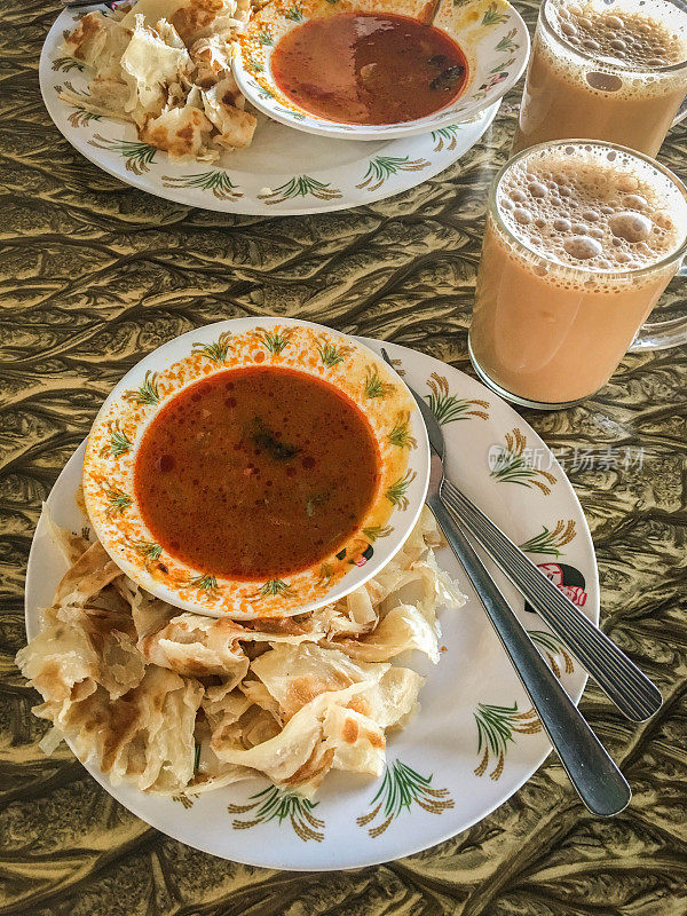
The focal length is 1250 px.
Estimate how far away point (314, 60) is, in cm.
73.4
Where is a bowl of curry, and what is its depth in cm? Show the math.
Position in the image: (255, 470)
Endpoints: (84, 494), (424, 442)
Span in pixels = sqrt((424 - 84)^2 + (494 - 442)^2) = 344 px
Real span ≈ 15.1 cm
Depth = focal length * real span / span in pixels = 1250 * 15.1 / 344 = 54.9 cm
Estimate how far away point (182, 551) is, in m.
0.530
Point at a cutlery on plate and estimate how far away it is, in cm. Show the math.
Position in the image: (532, 668)
Endpoints: (381, 352), (615, 812)
Span in pixels = sqrt((615 - 381)^2 + (812 - 352)^2) = 516 px
Real span ≈ 20.5 cm
Depth = focal length * real span / span in pixels = 1250 * 20.5 / 516 = 49.7 cm
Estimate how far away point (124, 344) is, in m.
0.651
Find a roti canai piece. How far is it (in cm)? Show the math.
Position in the image: (230, 677)
Endpoints: (38, 687), (436, 660)
Span in pixels = sqrt((436 - 38)^2 + (687 - 660)^2) = 399 px
Real span ≈ 16.1 cm
Depth = focal length * real span / span in pixels = 1250 * 16.1 / 399 = 50.4 cm
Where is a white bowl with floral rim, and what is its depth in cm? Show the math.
Position in the image: (228, 356)
Endpoints: (84, 490), (424, 439)
Span in pixels = sqrt((424 - 84)^2 + (490 - 439)^2) = 344 px
Real span ≈ 14.9 cm
Depth = focal length * real span / span in pixels = 1250 * 14.9 / 344 = 54.1 cm
